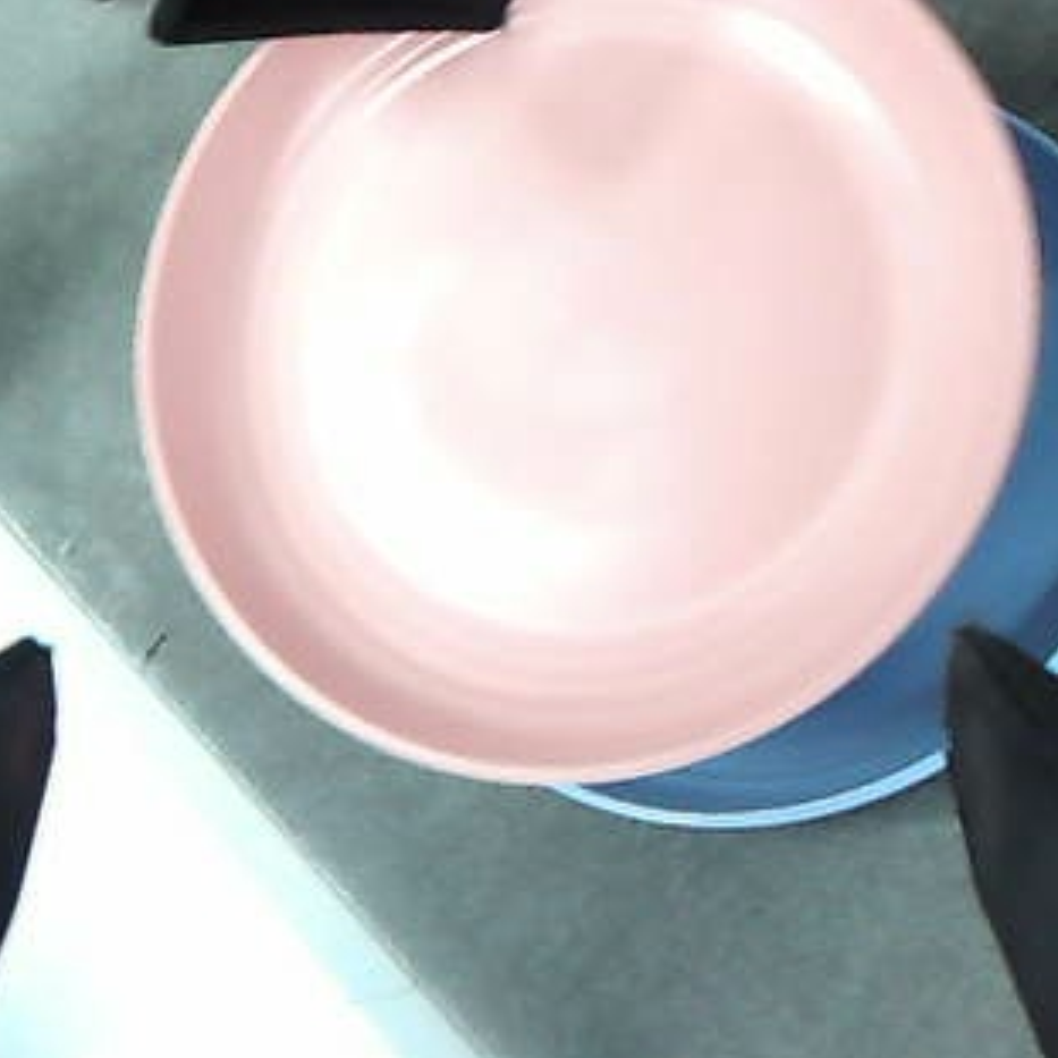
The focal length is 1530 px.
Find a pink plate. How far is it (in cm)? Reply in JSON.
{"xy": [583, 369], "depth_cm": 34.7}
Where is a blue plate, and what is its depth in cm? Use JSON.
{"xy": [1042, 573], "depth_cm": 33.8}
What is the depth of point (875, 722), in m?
0.337
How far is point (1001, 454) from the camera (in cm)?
28.1
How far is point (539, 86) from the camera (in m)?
0.362
